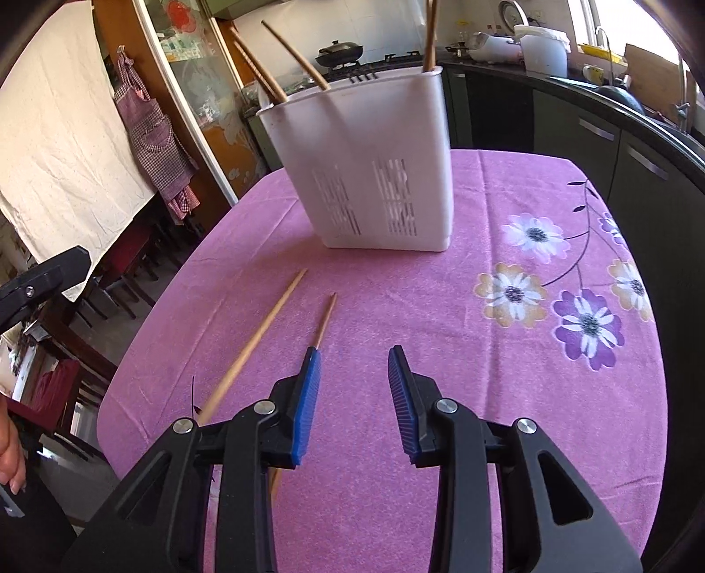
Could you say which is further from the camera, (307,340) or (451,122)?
(451,122)

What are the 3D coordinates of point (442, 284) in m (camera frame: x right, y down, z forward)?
(0.076, -0.005, 0.215)

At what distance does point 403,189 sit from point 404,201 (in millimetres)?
12

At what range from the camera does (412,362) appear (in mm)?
180

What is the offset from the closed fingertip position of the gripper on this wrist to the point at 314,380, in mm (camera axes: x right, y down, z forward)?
(-15, -1, -26)

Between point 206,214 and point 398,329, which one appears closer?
point 398,329

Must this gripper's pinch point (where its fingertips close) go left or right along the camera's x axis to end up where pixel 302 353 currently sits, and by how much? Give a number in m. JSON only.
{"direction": "left", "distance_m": 0.039}

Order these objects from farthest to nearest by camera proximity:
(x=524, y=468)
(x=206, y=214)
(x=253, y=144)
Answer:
(x=253, y=144), (x=206, y=214), (x=524, y=468)

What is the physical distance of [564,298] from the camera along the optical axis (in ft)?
0.55

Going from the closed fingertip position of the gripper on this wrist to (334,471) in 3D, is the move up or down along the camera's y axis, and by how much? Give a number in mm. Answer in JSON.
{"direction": "down", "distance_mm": 77}

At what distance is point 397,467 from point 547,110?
0.96m

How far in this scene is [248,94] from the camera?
1.34m

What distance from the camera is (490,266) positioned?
0.694 feet

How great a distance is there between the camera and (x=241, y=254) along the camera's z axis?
33.2cm

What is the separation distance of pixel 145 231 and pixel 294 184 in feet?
6.18

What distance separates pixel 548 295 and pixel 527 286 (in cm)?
2.1

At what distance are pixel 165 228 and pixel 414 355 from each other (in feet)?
7.34

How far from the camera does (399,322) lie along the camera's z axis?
0.669ft

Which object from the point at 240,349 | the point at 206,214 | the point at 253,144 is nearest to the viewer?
the point at 240,349

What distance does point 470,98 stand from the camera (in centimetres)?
103.6

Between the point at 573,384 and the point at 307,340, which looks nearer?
the point at 573,384

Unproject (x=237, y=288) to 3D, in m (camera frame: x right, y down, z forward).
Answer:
(-0.127, -0.003, 0.288)

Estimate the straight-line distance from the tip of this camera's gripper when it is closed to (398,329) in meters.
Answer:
0.08

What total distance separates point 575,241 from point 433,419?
249 millimetres

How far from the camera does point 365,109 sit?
0.492ft

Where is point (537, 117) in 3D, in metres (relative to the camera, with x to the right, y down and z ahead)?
(0.623, -0.575, 0.598)

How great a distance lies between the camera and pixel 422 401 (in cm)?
8.3
